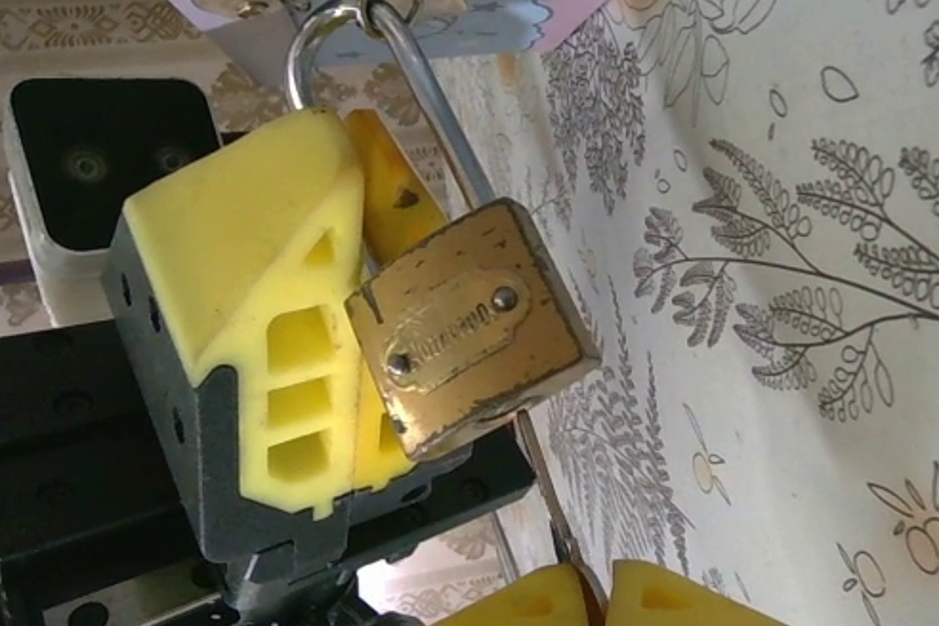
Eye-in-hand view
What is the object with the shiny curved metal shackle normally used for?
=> Locking things securely
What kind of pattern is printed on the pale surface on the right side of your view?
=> Leafy plant line drawings
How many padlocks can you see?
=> One
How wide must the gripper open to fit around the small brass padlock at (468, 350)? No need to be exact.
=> 29 millimetres
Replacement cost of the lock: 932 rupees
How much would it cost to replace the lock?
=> Replacing the lock would cost 932 rupees.
